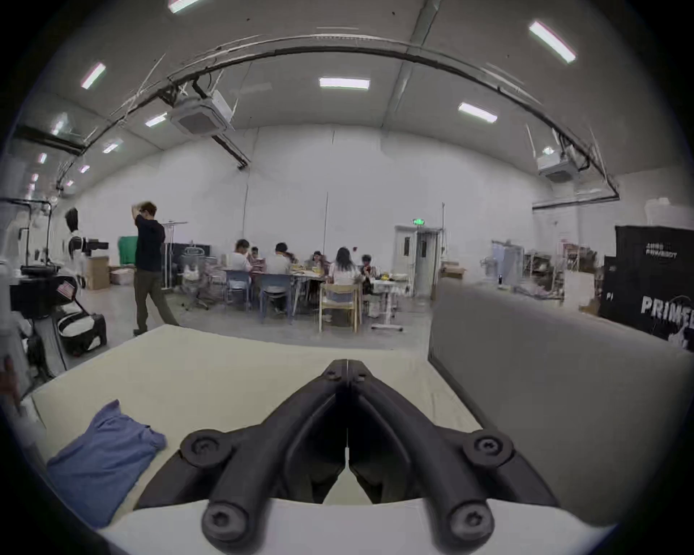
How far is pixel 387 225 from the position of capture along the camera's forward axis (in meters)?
5.939

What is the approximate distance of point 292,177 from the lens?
5682 millimetres

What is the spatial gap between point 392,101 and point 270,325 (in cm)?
586.1

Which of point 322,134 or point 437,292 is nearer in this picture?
point 437,292

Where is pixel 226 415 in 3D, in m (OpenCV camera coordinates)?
(-0.446, 0.512, 0.568)

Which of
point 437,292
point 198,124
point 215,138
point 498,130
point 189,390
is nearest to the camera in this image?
point 189,390

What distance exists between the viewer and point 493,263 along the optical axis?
3.906 m

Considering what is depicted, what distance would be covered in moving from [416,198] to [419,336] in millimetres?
4614

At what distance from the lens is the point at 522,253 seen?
20.433ft

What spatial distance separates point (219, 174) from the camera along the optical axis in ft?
18.171

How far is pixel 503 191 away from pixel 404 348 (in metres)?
7.601

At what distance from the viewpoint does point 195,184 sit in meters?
5.507

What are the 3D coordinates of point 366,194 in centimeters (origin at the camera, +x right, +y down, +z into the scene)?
(59.4, -250.7, 582.4)

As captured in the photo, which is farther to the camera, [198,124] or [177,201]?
[177,201]

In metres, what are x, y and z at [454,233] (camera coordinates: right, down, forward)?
(3.514, -1.462, 6.045)

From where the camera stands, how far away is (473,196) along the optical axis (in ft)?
19.462

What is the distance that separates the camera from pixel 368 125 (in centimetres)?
555.3

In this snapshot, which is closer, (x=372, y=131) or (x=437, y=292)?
(x=437, y=292)

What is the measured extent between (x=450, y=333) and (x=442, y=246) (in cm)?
584.6

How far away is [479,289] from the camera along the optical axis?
750mm

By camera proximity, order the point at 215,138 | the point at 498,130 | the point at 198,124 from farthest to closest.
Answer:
the point at 498,130 → the point at 215,138 → the point at 198,124

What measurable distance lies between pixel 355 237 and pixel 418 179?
110.59 inches

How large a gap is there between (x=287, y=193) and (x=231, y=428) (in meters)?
6.213
